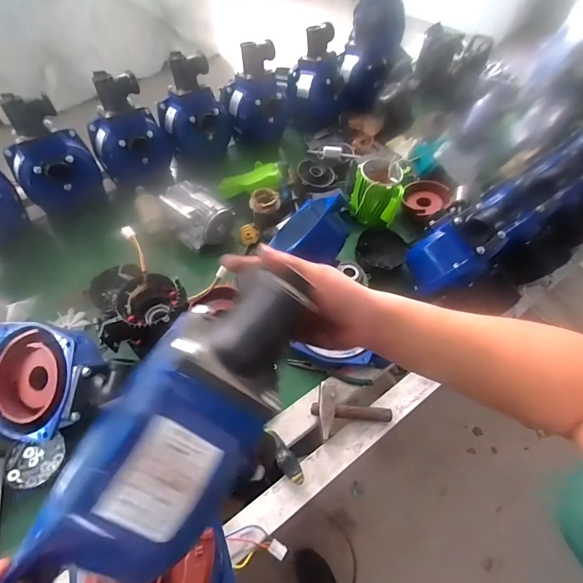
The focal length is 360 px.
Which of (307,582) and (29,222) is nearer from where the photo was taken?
(29,222)

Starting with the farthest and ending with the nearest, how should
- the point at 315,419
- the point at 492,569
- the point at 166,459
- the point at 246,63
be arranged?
the point at 492,569
the point at 246,63
the point at 315,419
the point at 166,459

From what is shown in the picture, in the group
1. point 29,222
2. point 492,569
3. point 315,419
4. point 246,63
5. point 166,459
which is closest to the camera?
point 166,459

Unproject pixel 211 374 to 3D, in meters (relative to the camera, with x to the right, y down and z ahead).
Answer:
(-0.060, 0.062, 0.271)

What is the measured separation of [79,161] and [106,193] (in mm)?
133

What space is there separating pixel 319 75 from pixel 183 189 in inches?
25.08

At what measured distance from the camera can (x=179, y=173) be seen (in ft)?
3.809

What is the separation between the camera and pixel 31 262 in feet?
3.242

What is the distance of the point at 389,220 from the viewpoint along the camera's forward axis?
1.054 metres

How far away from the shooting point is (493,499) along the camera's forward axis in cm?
133.5

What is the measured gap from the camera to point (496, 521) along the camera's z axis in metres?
1.288

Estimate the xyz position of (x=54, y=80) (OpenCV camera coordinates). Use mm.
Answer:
(-1483, -1319, 2245)

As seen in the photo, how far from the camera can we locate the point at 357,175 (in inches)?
40.52

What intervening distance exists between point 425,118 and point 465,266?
777 millimetres

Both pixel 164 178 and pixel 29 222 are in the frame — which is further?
pixel 164 178

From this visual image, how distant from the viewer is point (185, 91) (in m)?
1.039

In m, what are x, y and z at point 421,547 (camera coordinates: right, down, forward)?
(0.451, 0.893, 1.248)

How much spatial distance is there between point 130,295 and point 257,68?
80.9 centimetres

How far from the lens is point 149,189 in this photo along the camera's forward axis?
117.6cm

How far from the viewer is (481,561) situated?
1.216 m

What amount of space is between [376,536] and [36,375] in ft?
3.927

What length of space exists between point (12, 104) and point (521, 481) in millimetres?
1964

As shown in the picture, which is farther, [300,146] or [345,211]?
[300,146]
